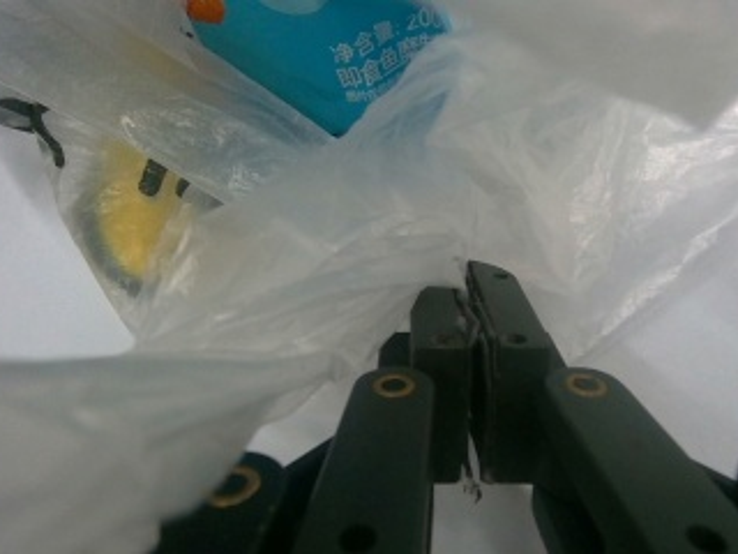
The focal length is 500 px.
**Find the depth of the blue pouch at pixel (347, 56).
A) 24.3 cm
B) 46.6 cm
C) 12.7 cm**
C) 12.7 cm

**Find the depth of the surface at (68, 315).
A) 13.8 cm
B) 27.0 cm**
A) 13.8 cm

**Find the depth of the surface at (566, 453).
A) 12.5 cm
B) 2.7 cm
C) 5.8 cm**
C) 5.8 cm

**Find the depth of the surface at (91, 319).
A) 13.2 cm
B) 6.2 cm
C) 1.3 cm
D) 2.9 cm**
A) 13.2 cm

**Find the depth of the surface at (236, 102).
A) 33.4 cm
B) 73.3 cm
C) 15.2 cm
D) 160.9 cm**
C) 15.2 cm

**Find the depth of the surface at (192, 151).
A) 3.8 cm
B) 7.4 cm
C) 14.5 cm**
C) 14.5 cm

